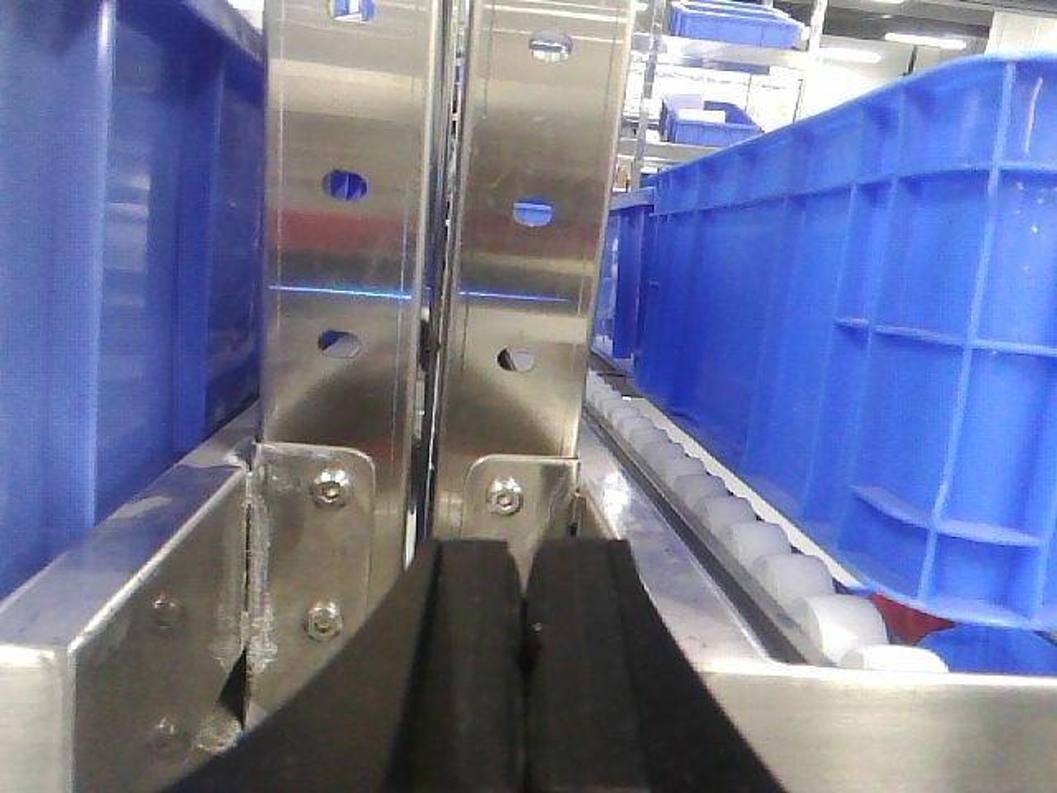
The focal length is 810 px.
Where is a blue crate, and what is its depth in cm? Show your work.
Position in the image: (849, 337)
Endpoints: (846, 104), (846, 565)
Size in pixels = 565 - 104 = 461 px
Real size: about 16.7 cm
Depth = focal length * real size / size in pixels = 810 * 16.7 / 461 = 29.3 cm
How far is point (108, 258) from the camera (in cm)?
23.7
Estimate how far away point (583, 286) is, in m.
0.265
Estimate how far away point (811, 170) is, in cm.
33.2
